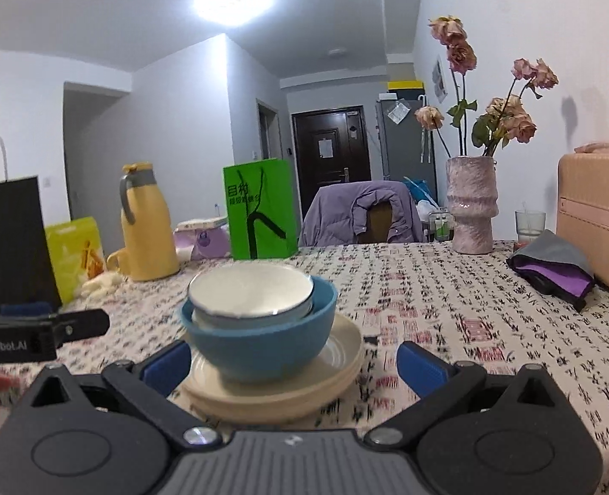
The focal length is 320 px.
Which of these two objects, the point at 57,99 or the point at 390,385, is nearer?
the point at 390,385

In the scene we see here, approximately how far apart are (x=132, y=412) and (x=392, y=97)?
359.7cm

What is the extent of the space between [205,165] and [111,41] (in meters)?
1.844

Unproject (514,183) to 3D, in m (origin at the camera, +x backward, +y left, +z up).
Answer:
(-1.127, -0.905, 0.290)

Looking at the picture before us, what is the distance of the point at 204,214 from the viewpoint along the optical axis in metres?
3.303

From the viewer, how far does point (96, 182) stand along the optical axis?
3547 mm

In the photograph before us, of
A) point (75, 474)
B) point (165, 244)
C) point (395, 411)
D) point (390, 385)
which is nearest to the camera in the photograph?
point (75, 474)

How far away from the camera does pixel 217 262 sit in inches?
35.44

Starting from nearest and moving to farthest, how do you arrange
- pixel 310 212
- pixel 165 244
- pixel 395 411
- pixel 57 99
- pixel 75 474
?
pixel 75 474 < pixel 395 411 < pixel 165 244 < pixel 310 212 < pixel 57 99

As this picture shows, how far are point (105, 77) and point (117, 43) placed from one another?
56.5cm

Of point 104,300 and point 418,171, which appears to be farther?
point 418,171

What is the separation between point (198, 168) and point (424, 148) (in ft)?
7.948

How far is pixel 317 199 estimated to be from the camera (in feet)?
5.160

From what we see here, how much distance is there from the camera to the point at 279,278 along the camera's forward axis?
0.317m

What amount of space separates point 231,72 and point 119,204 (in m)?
2.125

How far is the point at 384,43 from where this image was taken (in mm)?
3209

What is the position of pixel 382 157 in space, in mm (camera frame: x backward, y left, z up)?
(-3318, -862, 997)

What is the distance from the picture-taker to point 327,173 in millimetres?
5187

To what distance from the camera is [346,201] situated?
1.524 metres

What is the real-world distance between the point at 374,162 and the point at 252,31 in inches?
111.87

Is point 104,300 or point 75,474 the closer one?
point 75,474

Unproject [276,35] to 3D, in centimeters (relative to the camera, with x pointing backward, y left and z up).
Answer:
(-314.7, 31.2, 254.7)

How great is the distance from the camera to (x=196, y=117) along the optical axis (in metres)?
3.105
